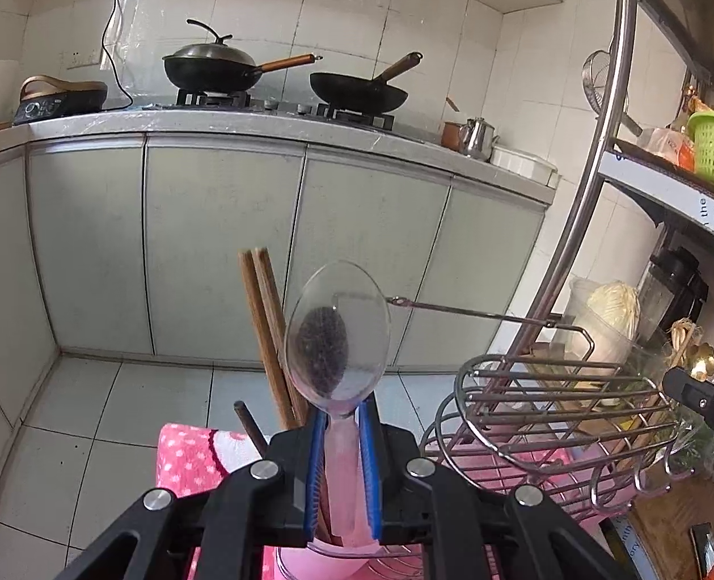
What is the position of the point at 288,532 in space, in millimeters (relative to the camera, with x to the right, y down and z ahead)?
(-14, 52, 61)

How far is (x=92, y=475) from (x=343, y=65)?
158.7 cm

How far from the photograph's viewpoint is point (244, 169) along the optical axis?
0.773 metres

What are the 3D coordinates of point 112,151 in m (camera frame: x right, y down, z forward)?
(-0.587, -0.352, 0.650)

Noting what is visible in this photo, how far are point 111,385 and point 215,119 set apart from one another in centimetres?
83.6

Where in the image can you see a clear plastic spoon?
(338, 339)

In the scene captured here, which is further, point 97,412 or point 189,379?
point 189,379

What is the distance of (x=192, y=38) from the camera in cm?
96.3

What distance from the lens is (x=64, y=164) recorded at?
0.615m

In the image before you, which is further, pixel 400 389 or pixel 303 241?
pixel 400 389

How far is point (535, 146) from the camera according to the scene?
1069 millimetres

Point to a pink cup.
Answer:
(322, 561)

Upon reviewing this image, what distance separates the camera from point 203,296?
0.908 m

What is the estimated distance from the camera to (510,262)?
1.090m

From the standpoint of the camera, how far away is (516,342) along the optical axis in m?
0.596

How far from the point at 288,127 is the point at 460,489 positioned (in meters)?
0.815

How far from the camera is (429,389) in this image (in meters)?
1.242

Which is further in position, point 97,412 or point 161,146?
point 97,412

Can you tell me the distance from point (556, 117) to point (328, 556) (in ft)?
4.292
